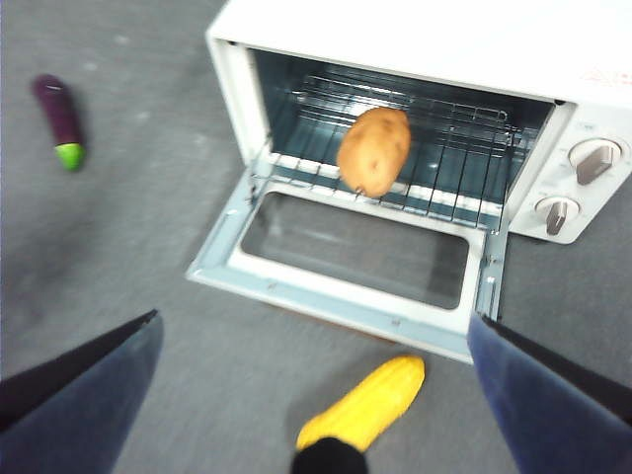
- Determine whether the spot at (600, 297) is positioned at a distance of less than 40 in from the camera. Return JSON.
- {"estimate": true}
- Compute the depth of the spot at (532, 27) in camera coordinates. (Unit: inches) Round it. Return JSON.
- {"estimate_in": 14}
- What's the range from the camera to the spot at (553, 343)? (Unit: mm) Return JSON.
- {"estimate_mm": 431}
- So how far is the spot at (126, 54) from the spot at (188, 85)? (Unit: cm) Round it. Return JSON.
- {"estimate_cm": 13}
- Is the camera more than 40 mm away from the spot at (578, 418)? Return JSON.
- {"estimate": true}
